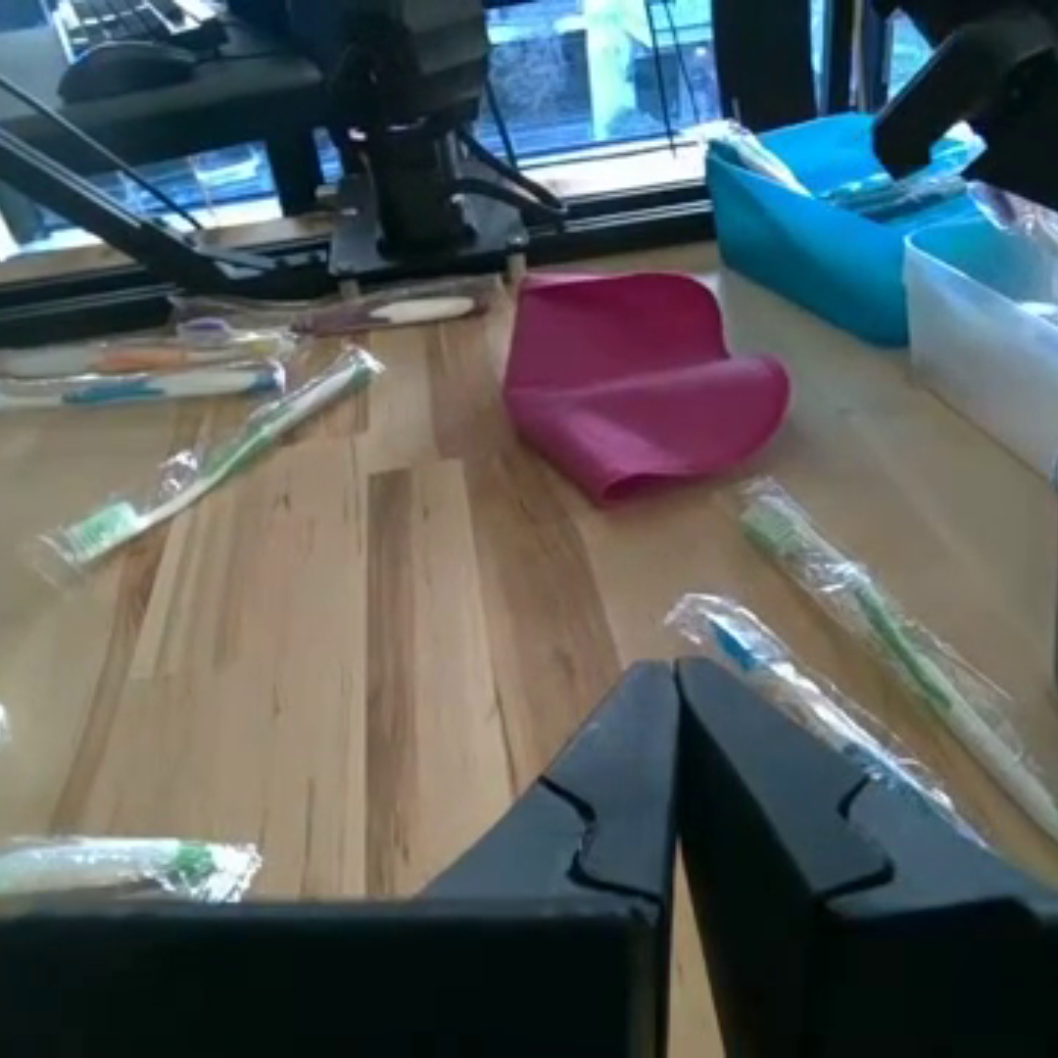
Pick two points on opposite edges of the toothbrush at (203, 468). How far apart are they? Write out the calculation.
Real span ≈ 18.6 cm
Edge pixels: (60, 556), (376, 363)
Apparent span = √((376 − 60)² + (556 − 363)²) = 370 px
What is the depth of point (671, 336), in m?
0.475
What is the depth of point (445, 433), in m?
0.463
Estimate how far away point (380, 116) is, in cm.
55.5
